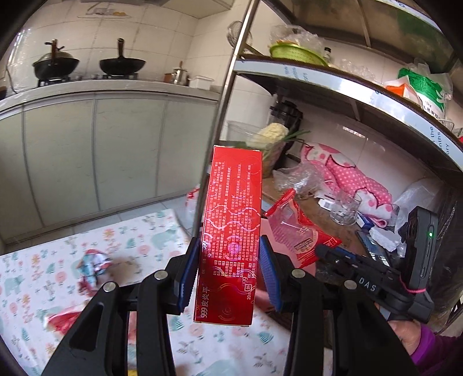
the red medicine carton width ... 4 cm
